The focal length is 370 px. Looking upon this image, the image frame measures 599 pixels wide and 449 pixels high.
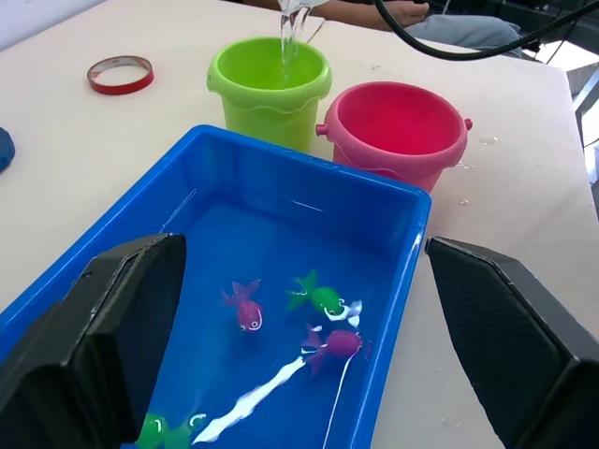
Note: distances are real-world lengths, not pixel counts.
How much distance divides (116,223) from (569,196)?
1.413 feet

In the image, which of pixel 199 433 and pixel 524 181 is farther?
pixel 524 181

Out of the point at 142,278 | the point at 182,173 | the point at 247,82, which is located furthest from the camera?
the point at 247,82

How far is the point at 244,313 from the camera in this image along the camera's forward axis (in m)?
0.241

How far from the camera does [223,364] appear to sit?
234 millimetres

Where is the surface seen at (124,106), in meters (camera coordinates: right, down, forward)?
(-0.212, -0.145, 0.453)

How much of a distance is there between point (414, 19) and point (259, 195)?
814 mm

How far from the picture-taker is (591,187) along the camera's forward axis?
1.296 feet

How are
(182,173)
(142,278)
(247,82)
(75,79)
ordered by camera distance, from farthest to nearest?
(75,79), (247,82), (182,173), (142,278)

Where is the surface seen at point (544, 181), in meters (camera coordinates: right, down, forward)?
(0.275, -0.047, 0.401)

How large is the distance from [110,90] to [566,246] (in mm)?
538

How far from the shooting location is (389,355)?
18.4 cm

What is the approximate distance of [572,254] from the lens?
0.328 meters

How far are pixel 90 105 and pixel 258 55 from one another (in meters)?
0.237

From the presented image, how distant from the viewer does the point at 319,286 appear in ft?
0.892

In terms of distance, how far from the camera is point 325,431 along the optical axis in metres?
0.209

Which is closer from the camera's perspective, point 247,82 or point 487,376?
point 487,376

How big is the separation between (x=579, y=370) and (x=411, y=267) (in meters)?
0.159

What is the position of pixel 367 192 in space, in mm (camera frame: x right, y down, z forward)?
(51, -23, 264)

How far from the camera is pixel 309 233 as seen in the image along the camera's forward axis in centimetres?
30.4

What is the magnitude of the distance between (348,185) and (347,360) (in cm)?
11.9

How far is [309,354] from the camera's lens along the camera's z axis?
0.773 ft

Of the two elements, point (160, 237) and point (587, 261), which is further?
point (587, 261)
